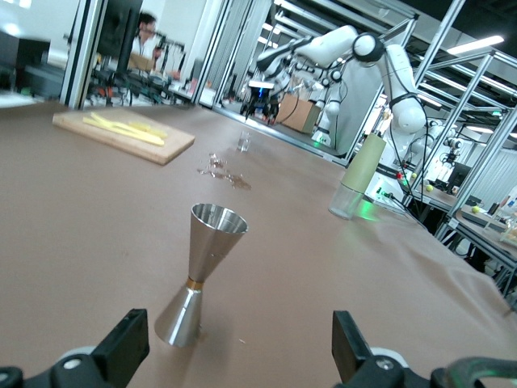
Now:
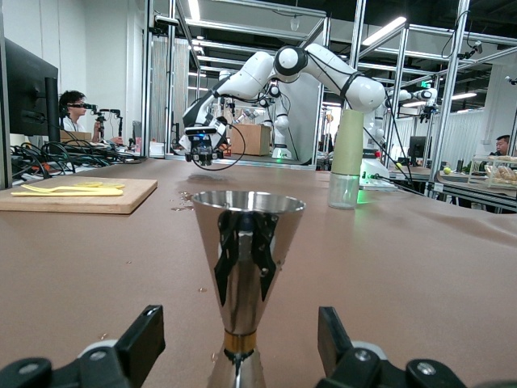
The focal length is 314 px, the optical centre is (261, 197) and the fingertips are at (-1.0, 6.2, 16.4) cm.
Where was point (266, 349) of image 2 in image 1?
[213, 295]
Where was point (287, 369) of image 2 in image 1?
[222, 312]
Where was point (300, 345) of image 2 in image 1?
[240, 304]
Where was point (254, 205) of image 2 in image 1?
[221, 224]
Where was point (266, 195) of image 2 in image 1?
[232, 216]
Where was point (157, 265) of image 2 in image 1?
[170, 216]
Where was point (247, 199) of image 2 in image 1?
[220, 217]
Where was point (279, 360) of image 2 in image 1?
[220, 305]
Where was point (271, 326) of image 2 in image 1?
[225, 284]
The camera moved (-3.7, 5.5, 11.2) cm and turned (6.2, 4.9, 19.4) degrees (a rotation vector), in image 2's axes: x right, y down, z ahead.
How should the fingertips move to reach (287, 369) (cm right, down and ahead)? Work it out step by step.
Same point in image 1: (222, 312)
Lens distortion: small
Without the rotation = (222, 312) rotated by (-6.2, -4.9, -19.4) degrees = (241, 365)
Disparity in x = 241 − 287 = -46 px
Pixels from centre = 241 − 261 = -20 px
Depth = (focal length × move right − pixels from centre × move ahead) ÷ disparity = (314 × (-3.7) − (-20) × 11.2) ÷ (-46) = (-1161.8 − (-224)) ÷ (-46) = -937.8 ÷ (-46) = 20.4 cm
Right of the camera = (x − centre x) × depth ÷ focal length = (287 − 261) × 20.4 ÷ 314 = 1.7 cm
Down from the camera = (y − centre y) × depth ÷ focal length = (369 − 197) × 20.4 ÷ 314 = 11.2 cm
From the fingertips = (right, down, depth) − fingertips = (1.7, 11.2, 20.4) − (-1.0, 6.2, 16.4) = (2.7, 5.0, 4.0) cm
If I closed now, would that point be between the fingertips? no
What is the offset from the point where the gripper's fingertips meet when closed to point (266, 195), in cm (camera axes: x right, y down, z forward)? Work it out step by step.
Same point in image 1: (232, 216)
Lens distortion: small
Without the rotation = (232, 216) rotated by (-6.2, -4.9, -19.4) degrees = (219, 264)
Disparity in y = 264 − 195 = 69 px
Pixels from centre = 264 − 197 = 67 px
Depth = (focal length × move down − pixels from centre × move ahead) ÷ disparity = (314 × 5.5 − 67 × 11.2) ÷ 69 = (1727 − 750.4) ÷ 69 = 976.6 ÷ 69 = 14.2 cm
Right of the camera = (x − centre x) × depth ÷ focal length = (266 − 261) × 14.2 ÷ 314 = 0.2 cm
Down from the camera = (y − centre y) × depth ÷ focal length = (195 − 197) × 14.2 ÷ 314 = -0.1 cm
From the fingertips = (right, down, depth) − fingertips = (0.2, -0.1, 14.2) − (-1.0, 6.2, 16.4) = (1.2, -6.3, -2.2) cm
If I closed now, would that point be between the fingertips? no
